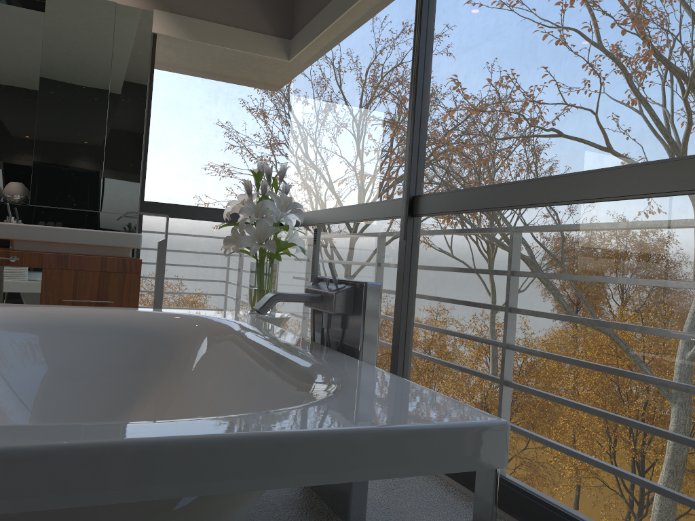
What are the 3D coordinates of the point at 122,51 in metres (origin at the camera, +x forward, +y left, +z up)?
(3.84, 1.43, 1.30)

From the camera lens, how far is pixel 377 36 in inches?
199

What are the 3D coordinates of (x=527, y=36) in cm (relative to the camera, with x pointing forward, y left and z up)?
(349, -104, 126)

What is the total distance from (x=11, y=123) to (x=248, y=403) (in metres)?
2.98

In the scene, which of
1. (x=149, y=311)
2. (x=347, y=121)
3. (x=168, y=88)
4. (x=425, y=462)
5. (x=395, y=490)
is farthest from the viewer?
(x=168, y=88)

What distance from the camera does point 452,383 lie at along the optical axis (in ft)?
157

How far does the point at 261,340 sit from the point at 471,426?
1067 millimetres

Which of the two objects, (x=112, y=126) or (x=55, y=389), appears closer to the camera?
(x=55, y=389)

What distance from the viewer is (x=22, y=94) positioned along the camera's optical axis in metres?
3.81

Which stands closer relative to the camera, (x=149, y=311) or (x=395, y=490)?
(x=395, y=490)

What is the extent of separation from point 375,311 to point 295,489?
71cm

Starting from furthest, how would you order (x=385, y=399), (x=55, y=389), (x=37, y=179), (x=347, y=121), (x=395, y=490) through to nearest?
(x=347, y=121) > (x=37, y=179) > (x=55, y=389) > (x=395, y=490) > (x=385, y=399)

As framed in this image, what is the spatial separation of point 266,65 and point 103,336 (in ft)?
27.8

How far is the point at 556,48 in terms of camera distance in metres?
3.32

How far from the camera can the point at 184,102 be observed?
6.54 metres

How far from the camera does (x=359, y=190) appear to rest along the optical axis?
832 inches

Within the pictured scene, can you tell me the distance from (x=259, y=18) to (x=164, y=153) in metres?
2.62

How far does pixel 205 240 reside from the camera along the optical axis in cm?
652

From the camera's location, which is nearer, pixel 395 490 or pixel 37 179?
pixel 395 490

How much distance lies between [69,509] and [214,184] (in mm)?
5852

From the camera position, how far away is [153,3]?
12.9ft

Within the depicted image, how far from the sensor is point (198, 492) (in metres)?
0.85

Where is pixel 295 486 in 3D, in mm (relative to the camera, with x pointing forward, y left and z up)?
(909, 78, -350)
